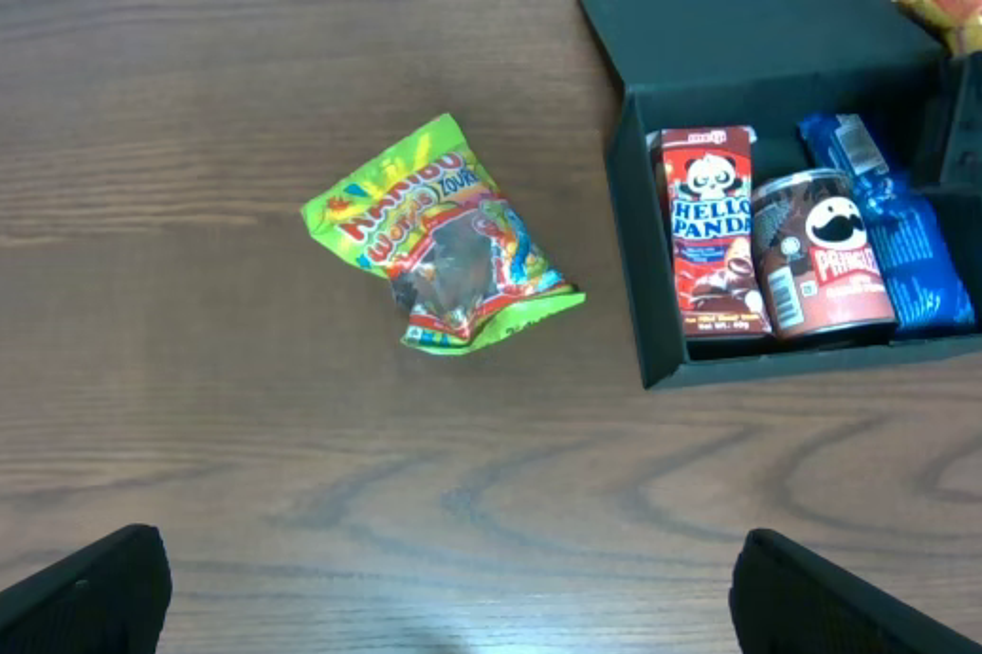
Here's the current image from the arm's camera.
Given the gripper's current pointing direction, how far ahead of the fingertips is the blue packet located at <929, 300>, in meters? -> approx. 0.263 m
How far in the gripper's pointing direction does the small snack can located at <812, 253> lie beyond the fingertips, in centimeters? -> approx. 28.8 cm
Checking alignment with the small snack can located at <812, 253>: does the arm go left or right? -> right
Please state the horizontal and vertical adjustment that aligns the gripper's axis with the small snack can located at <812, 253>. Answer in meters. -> right by 0.224 m / down by 0.044 m
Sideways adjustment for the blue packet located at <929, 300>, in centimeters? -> right by 28.6 cm
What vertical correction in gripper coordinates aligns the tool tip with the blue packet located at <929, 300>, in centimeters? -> down by 6.4 cm
